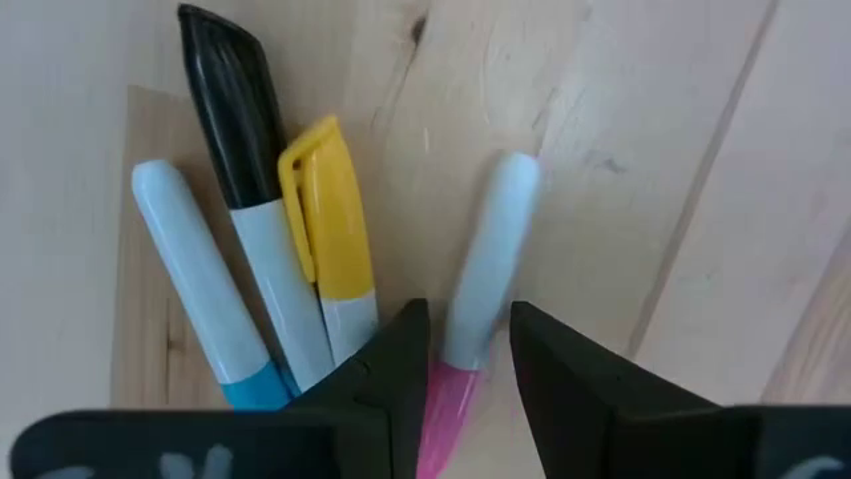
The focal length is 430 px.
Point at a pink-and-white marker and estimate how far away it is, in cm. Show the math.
Position in the image: (482, 260)
Edges: (448, 309), (496, 324)
Size in pixels = sqrt((496 - 448)^2 + (324 - 309)^2) = 50 px
Real size ≈ 1.2 cm
Distance from the camera = focal length * real size / size in pixels = 430 * 1.2 / 50 = 10.3 cm
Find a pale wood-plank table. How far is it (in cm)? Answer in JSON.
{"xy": [666, 159], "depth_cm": 10.0}
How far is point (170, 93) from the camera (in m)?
0.09
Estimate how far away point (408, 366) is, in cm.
7.2
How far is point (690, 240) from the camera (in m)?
0.11
